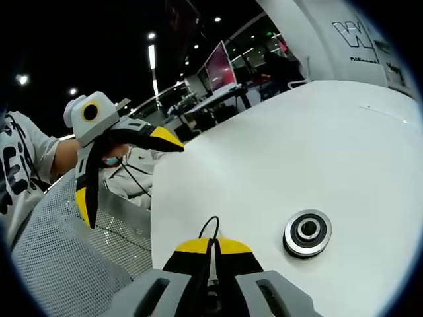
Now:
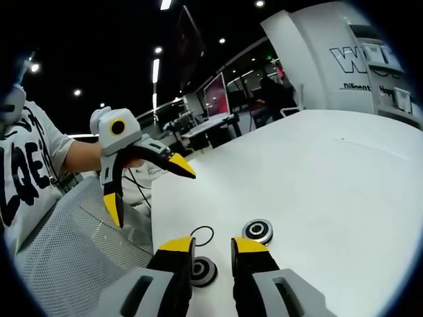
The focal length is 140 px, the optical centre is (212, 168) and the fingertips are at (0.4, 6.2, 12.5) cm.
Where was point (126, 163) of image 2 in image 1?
[108, 151]
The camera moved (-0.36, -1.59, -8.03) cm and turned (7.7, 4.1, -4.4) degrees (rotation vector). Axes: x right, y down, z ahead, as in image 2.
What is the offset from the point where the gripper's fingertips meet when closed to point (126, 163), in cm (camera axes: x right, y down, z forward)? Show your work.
Same point in image 1: (108, 151)
Lens distortion: too large to triangulate
Depth by eye ≈ 22.6 cm
Right of the camera ≈ -16.1 cm
Down from the camera ≈ -1.0 cm
Offset = (right, down, depth) − fingertips = (-16.1, -1.0, 22.6) − (0.4, 6.2, 12.5) = (-16.5, -7.2, 10.1) cm
If I closed now, would that point be between the fingertips? no
